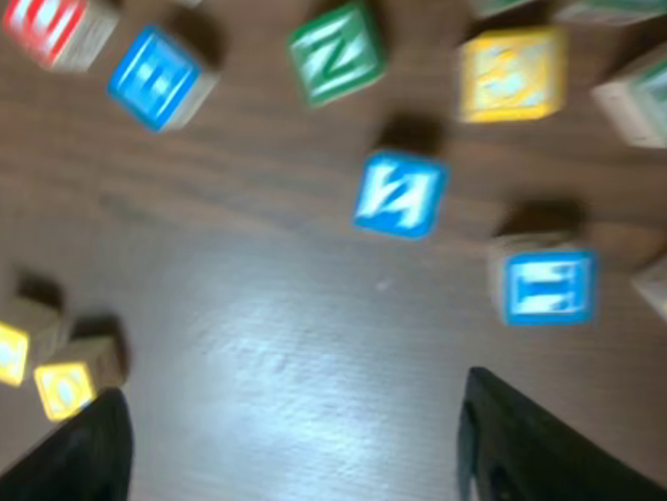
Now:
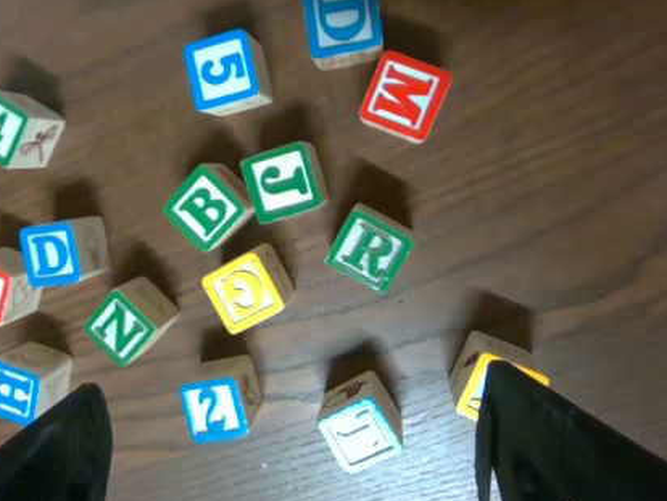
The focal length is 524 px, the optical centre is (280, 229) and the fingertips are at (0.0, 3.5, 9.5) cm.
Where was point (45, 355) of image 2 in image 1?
[194, 56]
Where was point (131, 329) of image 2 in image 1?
[345, 64]
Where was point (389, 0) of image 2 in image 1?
out of view
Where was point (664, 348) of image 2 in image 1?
out of view
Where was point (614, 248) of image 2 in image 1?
out of view
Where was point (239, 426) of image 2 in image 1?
[414, 227]
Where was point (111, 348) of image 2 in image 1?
[308, 78]
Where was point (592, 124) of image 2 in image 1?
out of view
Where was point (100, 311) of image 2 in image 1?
[317, 26]
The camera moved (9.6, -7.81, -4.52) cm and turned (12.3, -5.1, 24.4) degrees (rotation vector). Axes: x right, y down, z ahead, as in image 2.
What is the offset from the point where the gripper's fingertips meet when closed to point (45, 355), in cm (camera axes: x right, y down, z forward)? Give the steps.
Same point in image 1: (194, 56)
Lens distortion: small
With the camera's turn undone = (194, 56) rotated by (-12.3, 5.1, -24.4) degrees = (205, 211)
Parallax in x = 205 − 45 = 160 px
Pixels from centre = 205 − 280 = -75 px
Depth = (focal length × move right − pixels from centre × move ahead) ÷ parallax = (524 × 9.6 − (-75) × (-4.52)) ÷ 160 = (5030.4 − 339) ÷ 160 = 4691.4 ÷ 160 = 29.3 cm
Right of the camera = (x − centre x) × depth ÷ focal length = (45 − 280) × 29.3 ÷ 524 = -13.1 cm
Down from the camera = (y − centre y) × depth ÷ focal length = (355 − 229) × 29.3 ÷ 524 = 7.0 cm
Offset = (right, down, depth) − fingertips = (-13.1, 7.0, 29.3) − (0.0, 3.5, 9.5) = (-13.1, 3.5, 19.8) cm
Between the fingers? no
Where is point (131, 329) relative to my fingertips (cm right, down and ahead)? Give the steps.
Same point in image 1: (345, 64)
Lens distortion: small
With the camera's turn undone = (345, 64) rotated by (-12.3, 5.1, -24.4) degrees = (339, 156)
Parallax in x = 339 − 131 = 208 px
Pixels from centre = 339 − 280 = 59 px
Depth = (focal length × move right − pixels from centre × move ahead) ÷ parallax = (524 × 9.6 − 59 × (-4.52)) ÷ 208 = (5030.4 − (-266.68)) ÷ 208 = 5297.08 ÷ 208 = 25.5 cm
Right of the camera = (x − centre x) × depth ÷ focal length = (131 − 280) × 25.5 ÷ 524 = -7.3 cm
Down from the camera = (y − centre y) × depth ÷ focal length = (329 − 229) × 25.5 ÷ 524 = 4.9 cm
Offset = (right, down, depth) − fingertips = (-7.3, 4.9, 25.5) − (0.0, 3.5, 9.5) = (-7.3, 1.4, 16.0) cm
Between the fingers? no
